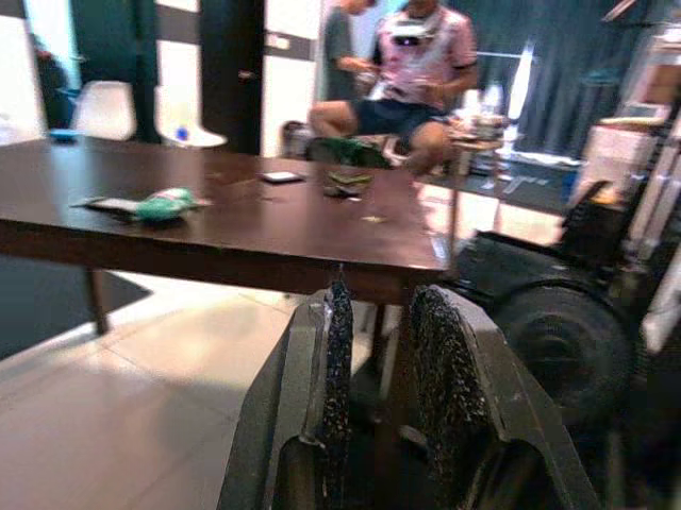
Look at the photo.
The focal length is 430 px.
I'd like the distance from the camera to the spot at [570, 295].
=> 80.7 centimetres
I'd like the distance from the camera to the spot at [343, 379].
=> 7.9 centimetres
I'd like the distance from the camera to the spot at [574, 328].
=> 79.9 centimetres
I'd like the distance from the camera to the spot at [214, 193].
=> 85.6 centimetres
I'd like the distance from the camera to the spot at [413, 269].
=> 59.0 centimetres
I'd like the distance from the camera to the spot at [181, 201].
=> 70.3 centimetres
